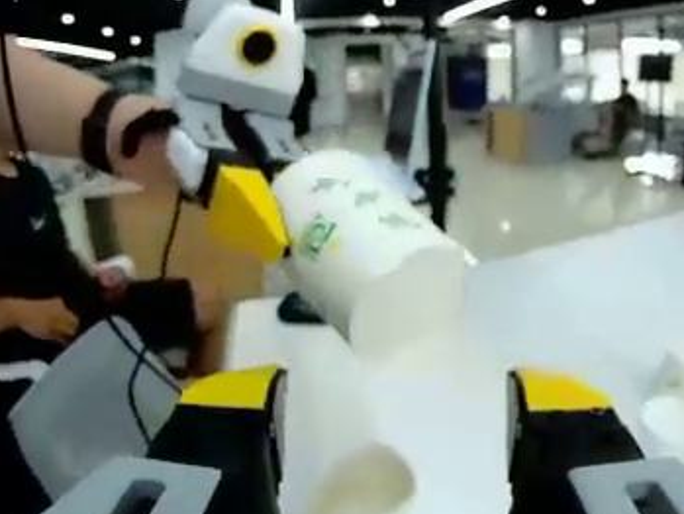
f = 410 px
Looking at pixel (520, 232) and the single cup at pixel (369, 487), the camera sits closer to the single cup at pixel (369, 487).
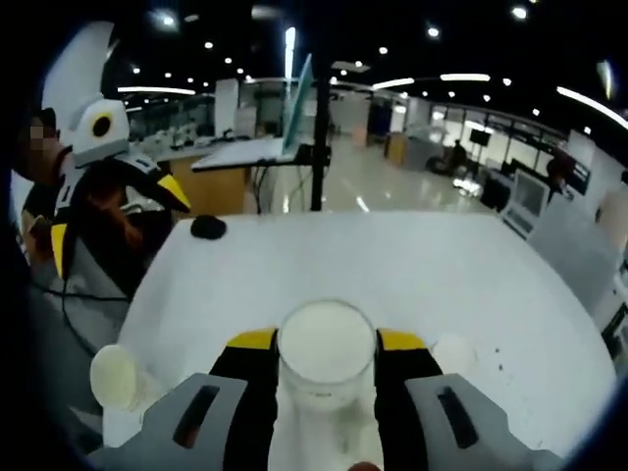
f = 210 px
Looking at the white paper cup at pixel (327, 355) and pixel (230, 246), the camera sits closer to the white paper cup at pixel (327, 355).
